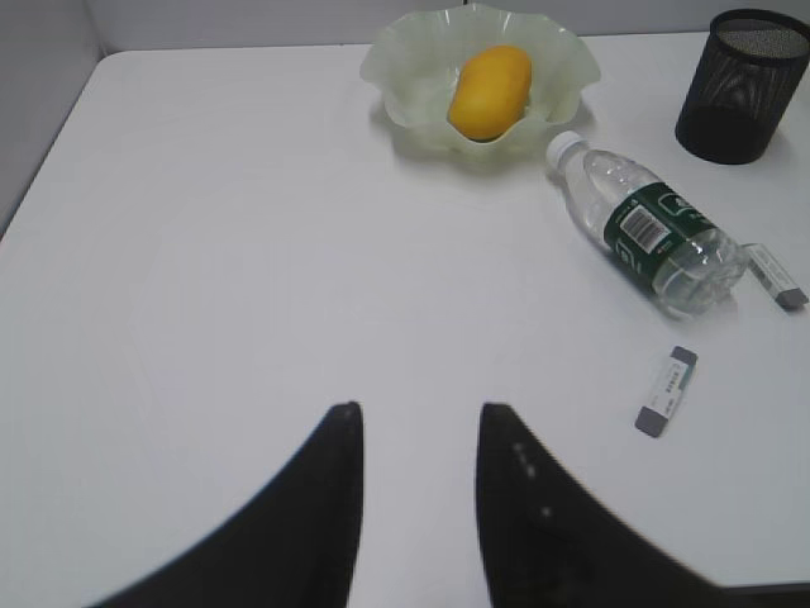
Compare the depth of the bottle @ (679,253) and the mango @ (490,95). Which is farther?

The mango.

